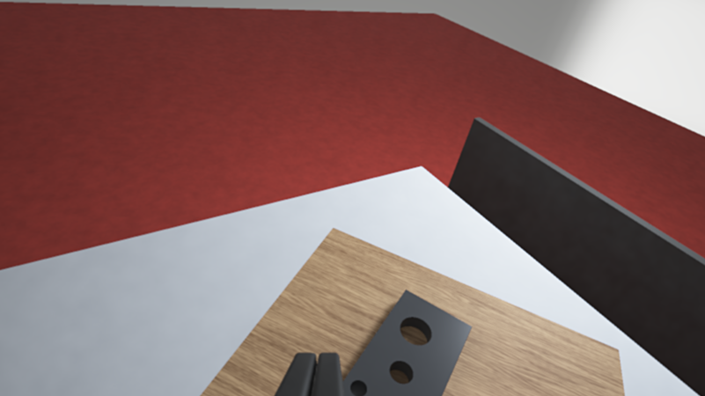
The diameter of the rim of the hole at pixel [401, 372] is 1.2 inches.
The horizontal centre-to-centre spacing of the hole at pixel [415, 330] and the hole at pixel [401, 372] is 2.7 inches.
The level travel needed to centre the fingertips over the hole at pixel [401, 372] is 9.7 inches.
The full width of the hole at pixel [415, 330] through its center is 1.8 inches.
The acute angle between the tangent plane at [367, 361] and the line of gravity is 90°.
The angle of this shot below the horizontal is 37°.
